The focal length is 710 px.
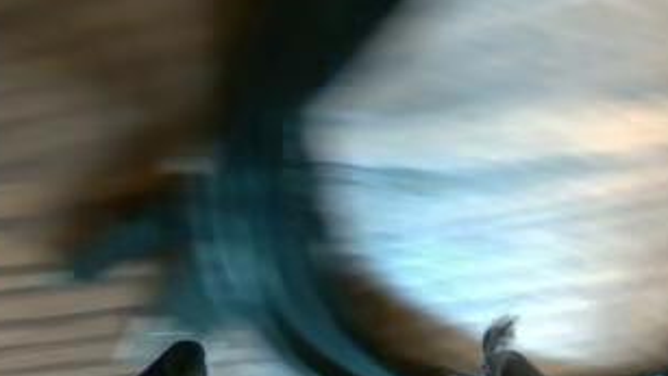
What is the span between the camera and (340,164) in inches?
4.91

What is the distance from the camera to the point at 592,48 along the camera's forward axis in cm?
11.6

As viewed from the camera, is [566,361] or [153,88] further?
[566,361]

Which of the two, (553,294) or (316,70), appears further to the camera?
(553,294)

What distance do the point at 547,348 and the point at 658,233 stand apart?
0.033 meters

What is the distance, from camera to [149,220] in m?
0.128

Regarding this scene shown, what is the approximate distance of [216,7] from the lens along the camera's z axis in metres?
0.110

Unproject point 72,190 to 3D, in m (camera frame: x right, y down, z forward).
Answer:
(-0.045, 0.000, 0.125)

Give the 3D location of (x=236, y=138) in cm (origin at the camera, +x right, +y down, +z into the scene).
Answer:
(-1.7, -0.9, 12.1)

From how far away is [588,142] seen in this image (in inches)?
4.93

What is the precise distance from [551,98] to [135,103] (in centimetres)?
7.0

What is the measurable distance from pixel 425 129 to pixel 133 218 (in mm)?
54

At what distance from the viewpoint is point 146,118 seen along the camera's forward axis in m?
0.119

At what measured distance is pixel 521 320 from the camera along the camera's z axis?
144 mm

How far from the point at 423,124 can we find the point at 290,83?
0.079 ft

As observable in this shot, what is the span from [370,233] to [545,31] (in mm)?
48

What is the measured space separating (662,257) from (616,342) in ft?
0.071

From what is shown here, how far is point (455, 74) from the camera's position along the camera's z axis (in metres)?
0.118

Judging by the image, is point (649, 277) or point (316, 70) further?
point (649, 277)

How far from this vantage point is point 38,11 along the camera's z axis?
0.109 meters

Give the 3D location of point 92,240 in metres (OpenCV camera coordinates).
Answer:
(-0.043, 0.009, 0.130)
